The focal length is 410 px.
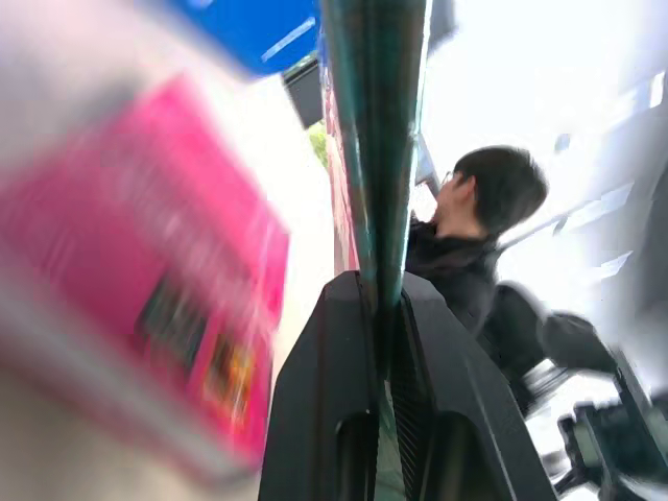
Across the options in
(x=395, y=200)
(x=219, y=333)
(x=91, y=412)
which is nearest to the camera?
(x=395, y=200)

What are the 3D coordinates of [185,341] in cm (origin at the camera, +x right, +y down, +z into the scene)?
(-6.3, 3.8, 17.3)

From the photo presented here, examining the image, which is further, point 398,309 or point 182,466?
point 182,466

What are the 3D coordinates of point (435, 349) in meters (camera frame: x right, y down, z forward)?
(0.016, 0.015, 0.065)

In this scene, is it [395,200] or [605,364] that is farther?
[605,364]

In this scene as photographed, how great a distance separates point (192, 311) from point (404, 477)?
139 mm

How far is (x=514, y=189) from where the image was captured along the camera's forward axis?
2.997ft

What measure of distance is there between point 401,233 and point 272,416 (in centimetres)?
3.4

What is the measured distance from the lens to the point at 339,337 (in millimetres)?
68

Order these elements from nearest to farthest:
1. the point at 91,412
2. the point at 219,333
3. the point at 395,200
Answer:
the point at 395,200 < the point at 91,412 < the point at 219,333

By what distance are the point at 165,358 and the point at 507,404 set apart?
13.6 centimetres

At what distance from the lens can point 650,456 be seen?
0.653ft

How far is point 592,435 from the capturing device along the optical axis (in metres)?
0.222

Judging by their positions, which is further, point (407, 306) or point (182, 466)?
point (182, 466)

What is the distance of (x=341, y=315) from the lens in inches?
2.85

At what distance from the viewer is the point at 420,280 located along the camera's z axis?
82 mm

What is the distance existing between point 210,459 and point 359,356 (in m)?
0.147

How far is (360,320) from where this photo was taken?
0.235ft

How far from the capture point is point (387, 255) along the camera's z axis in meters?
0.068

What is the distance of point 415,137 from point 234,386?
0.163 m

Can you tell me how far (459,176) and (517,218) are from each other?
160 millimetres

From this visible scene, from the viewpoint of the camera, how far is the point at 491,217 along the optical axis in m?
0.929

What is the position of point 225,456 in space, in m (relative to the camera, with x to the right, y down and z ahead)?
(-0.048, 0.091, 0.180)
